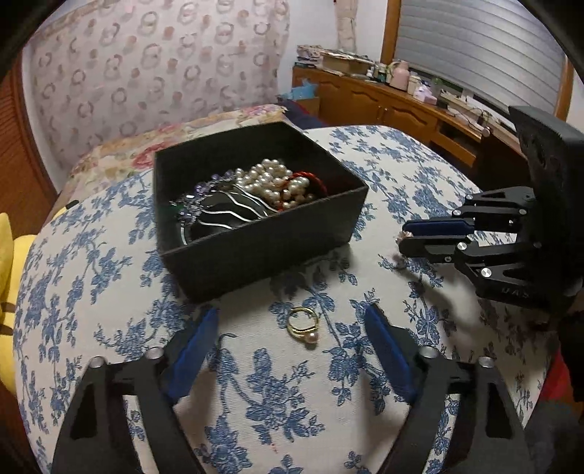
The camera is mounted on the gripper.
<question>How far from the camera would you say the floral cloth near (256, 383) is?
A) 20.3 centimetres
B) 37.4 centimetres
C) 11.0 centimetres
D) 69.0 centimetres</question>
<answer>C</answer>
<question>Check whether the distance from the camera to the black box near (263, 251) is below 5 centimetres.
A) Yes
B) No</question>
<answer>B</answer>
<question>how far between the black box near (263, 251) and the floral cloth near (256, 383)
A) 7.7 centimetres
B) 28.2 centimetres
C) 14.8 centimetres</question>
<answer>A</answer>
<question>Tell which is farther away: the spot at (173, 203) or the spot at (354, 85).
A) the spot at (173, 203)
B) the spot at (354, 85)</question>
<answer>B</answer>
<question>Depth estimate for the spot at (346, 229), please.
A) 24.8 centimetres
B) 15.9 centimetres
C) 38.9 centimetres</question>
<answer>B</answer>
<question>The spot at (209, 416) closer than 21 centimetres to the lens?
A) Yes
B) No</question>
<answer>A</answer>
